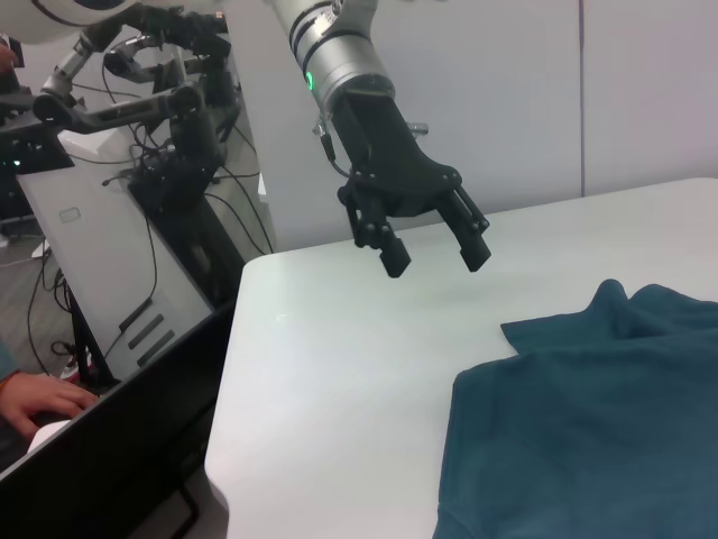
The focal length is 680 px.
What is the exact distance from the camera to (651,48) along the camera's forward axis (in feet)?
2.539

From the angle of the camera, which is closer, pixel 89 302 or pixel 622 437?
pixel 622 437

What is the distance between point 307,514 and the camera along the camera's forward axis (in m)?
0.447

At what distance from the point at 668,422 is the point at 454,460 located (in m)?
0.147

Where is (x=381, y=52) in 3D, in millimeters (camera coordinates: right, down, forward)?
(18, -249, 771)

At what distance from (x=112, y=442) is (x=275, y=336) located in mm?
187

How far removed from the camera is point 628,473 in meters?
0.432

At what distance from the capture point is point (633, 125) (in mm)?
818

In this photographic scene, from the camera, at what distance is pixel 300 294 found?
2.454ft

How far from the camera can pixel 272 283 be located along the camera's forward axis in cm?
78.9

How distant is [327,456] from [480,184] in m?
0.465

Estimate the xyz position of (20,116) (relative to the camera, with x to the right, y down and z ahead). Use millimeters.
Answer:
(-876, -397, 1743)

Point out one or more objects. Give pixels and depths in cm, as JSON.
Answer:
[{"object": "shirt", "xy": [595, 427], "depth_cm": 47.4}]

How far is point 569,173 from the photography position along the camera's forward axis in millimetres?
847

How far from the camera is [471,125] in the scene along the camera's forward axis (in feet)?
2.670

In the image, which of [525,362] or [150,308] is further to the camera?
[150,308]

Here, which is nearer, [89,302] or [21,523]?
[21,523]

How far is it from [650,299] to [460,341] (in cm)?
17.3
